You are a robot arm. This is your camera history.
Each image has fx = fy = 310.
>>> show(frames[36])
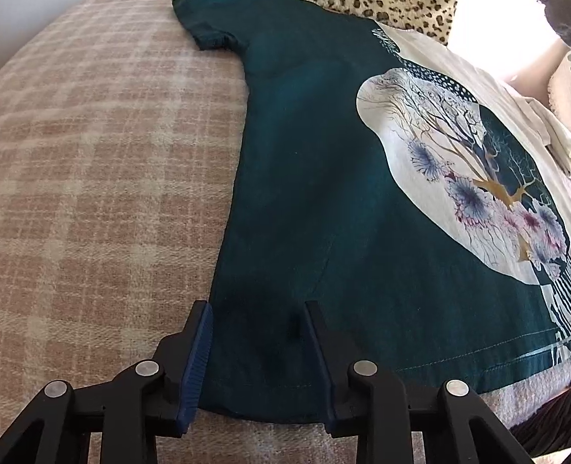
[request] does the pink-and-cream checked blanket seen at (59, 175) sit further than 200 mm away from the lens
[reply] No.
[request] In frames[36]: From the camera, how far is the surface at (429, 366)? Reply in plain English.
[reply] The surface at (429, 366) sits about 129 mm away.
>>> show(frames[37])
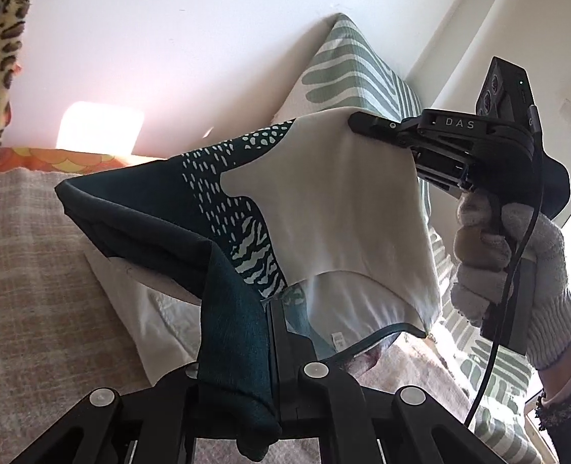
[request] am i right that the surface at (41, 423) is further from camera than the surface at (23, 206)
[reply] No.
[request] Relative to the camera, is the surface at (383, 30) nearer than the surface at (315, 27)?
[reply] No.
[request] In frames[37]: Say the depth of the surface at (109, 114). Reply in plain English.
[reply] It's roughly 441 mm from the lens.
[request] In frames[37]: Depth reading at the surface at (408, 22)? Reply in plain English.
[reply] 743 mm from the camera.
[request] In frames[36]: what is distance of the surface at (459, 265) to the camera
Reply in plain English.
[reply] Close to 169 mm.
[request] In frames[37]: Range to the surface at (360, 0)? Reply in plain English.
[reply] About 590 mm.
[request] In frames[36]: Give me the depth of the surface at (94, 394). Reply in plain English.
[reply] 63 mm from the camera.
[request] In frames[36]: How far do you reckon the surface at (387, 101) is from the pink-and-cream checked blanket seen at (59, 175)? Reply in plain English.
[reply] It's about 260 mm.
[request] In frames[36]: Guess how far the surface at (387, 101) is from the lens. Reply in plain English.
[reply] 250 mm.
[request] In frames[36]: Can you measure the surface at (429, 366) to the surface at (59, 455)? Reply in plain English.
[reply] Straight line: 149 mm.
